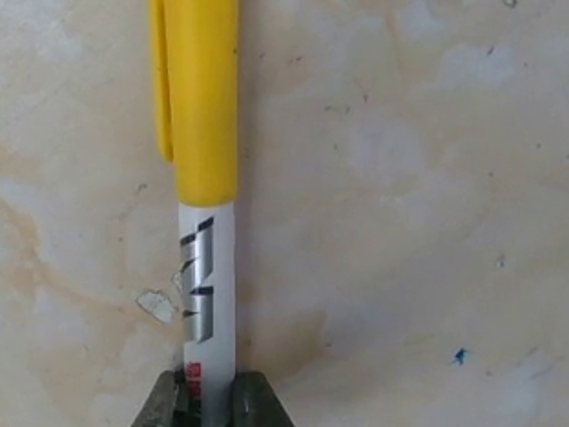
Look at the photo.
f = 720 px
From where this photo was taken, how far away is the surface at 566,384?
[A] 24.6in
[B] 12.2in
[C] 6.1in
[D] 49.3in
C
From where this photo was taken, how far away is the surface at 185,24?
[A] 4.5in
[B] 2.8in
A
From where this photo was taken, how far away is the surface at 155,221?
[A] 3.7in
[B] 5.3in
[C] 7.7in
B
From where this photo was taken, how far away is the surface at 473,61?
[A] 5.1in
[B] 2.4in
A
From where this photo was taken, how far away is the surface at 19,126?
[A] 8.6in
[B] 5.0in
B
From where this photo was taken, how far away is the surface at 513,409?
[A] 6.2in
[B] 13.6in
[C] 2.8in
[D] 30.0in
A
